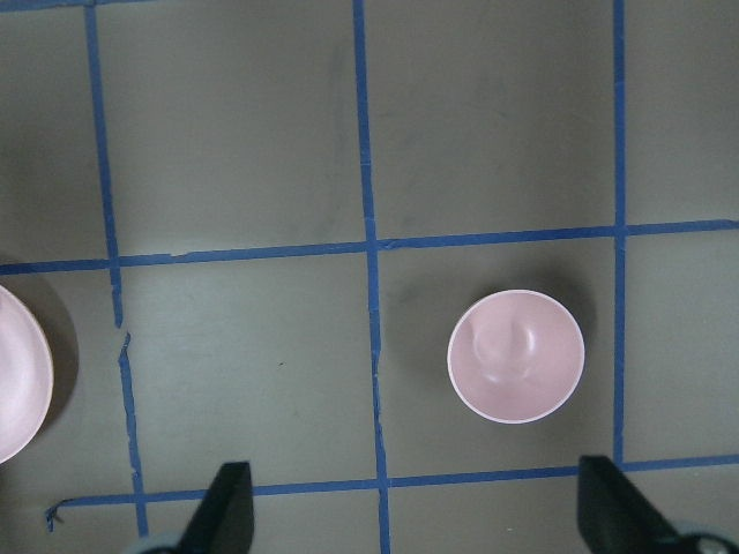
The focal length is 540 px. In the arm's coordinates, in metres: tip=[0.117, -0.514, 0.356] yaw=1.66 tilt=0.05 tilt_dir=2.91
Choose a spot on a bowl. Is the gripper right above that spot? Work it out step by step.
Bowl: at (516, 346)
Spot straight below the gripper: (382, 316)
Gap right in the image ≈ 0.131 m
Gap up in the image ≈ -0.033 m
Image right, in the arm's axes = (cos(yaw), sin(yaw)) = (cos(1.66), sin(1.66)) = (-0.089, 0.996)
Image up, in the arm's axes = (-sin(yaw), cos(yaw)) = (-0.996, -0.089)
Move = gap right * image right + gap up * image up = 0.131 * (-0.089, 0.996) + (-0.033) * (-0.996, -0.089) = (0.021, 0.133) m
Target = tip + move = (0.117, -0.514) + (0.021, 0.133) = (0.138, -0.381) m
Distance to move = sqrt(0.021^2 + 0.133^2) = 0.135 m
Lined up (within 0.02 m)? 0.135 >= 0.02, so no
